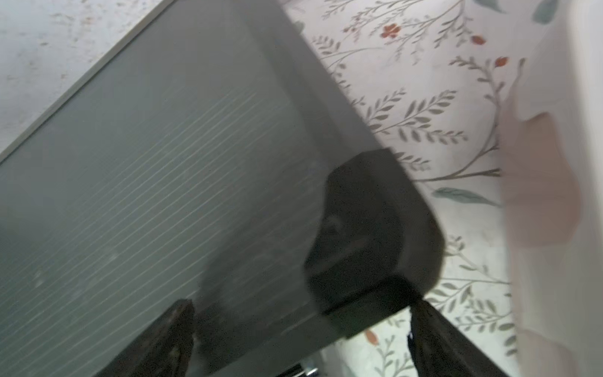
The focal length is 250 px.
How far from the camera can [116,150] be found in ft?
0.467

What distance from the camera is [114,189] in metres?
0.137

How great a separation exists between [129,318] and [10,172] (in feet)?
0.494

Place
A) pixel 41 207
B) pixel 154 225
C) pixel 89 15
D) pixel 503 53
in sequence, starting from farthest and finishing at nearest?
pixel 89 15, pixel 503 53, pixel 41 207, pixel 154 225

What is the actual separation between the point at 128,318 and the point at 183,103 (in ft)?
0.329

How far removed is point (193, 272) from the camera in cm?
11.0

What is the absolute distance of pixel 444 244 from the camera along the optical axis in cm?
8.4

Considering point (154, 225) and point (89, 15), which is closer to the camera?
point (154, 225)

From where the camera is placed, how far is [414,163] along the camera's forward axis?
18.4 centimetres

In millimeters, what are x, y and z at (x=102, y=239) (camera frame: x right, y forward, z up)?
(-105, 133, -25)

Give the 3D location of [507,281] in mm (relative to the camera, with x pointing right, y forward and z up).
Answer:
(125, 154, -52)

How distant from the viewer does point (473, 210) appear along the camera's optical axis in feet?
0.547

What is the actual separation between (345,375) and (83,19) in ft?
1.316

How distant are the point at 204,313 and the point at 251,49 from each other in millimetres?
115

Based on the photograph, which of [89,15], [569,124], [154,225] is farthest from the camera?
[89,15]

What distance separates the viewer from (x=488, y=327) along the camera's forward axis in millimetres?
153

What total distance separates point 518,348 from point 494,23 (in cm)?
20.4

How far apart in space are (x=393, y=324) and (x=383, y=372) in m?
0.028

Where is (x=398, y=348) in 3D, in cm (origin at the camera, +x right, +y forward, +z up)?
(6.3, 16.8, -9.7)

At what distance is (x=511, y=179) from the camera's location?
148 mm

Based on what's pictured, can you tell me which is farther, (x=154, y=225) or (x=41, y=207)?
(x=41, y=207)

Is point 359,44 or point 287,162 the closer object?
point 287,162

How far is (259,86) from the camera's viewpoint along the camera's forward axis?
0.382 ft
